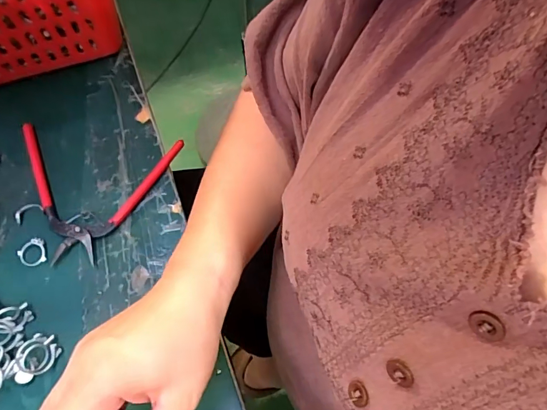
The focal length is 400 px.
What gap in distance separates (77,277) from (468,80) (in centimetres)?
31.6

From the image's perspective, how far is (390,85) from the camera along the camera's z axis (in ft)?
0.62

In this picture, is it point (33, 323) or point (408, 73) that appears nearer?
point (408, 73)

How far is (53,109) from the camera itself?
1.327 feet

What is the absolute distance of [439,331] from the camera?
166 millimetres

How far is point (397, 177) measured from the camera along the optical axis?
0.18 meters

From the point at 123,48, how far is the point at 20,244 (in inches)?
8.96

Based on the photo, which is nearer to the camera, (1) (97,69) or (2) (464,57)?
(2) (464,57)

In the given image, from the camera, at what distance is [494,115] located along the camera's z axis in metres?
0.15

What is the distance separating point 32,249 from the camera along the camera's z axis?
33.7 cm

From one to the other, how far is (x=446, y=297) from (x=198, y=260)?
0.480 ft

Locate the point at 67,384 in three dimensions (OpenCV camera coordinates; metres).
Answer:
(-0.103, 0.089, 0.198)

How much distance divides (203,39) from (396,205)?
4.138 feet

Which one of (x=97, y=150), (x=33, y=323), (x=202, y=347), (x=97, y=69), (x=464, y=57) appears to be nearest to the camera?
(x=464, y=57)

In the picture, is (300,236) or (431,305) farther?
(300,236)

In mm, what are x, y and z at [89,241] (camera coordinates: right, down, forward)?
(-155, 31, 333)

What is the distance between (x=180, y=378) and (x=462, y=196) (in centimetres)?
16.6

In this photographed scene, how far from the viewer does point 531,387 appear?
0.14m

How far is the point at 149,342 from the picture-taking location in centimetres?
20.6

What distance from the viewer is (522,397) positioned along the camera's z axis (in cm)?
14.2

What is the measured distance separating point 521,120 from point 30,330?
353 mm

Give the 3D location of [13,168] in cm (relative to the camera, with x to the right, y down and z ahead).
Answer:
(-24.7, -3.5, 37.7)

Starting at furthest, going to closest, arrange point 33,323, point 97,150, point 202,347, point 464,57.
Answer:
1. point 97,150
2. point 33,323
3. point 202,347
4. point 464,57
